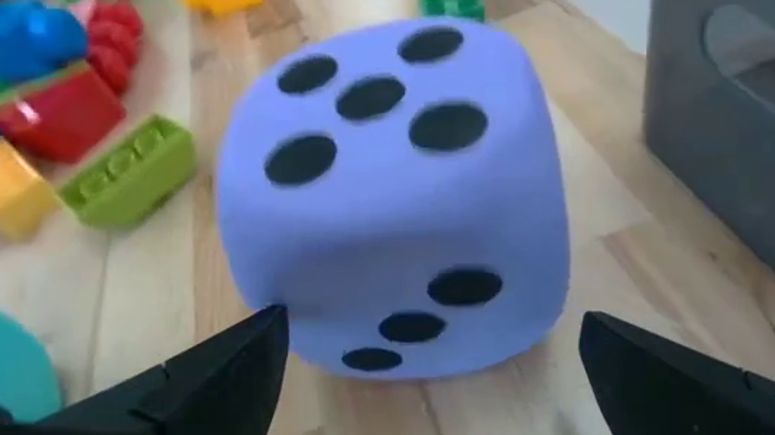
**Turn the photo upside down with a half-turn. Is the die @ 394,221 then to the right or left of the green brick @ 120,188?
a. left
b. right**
a.

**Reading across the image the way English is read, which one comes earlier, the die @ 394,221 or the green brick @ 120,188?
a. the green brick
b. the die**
a.

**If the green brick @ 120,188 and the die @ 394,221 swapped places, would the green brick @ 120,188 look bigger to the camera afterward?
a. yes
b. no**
a.

